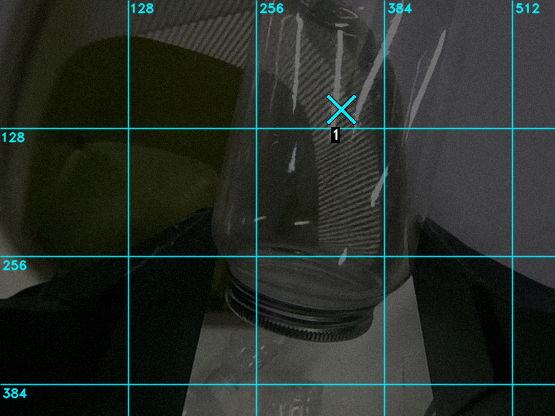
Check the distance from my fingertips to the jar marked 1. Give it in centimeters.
4.1
